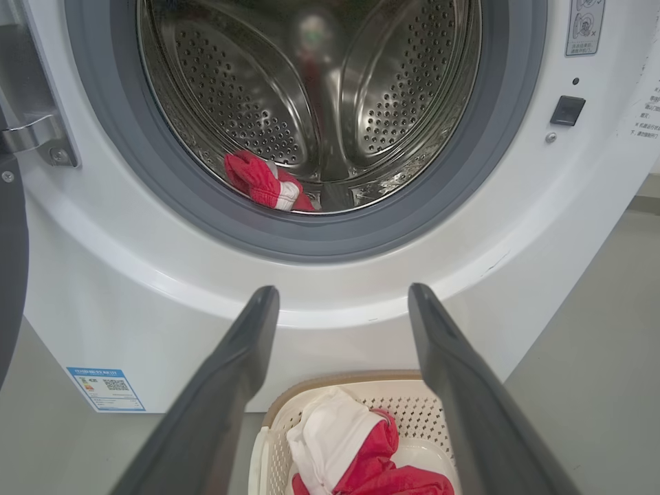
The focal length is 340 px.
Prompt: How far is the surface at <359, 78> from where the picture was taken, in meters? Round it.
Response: It's about 0.55 m away.

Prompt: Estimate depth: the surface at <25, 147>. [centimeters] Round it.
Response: Somewhere near 22 cm.

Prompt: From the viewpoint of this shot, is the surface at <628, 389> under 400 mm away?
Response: no

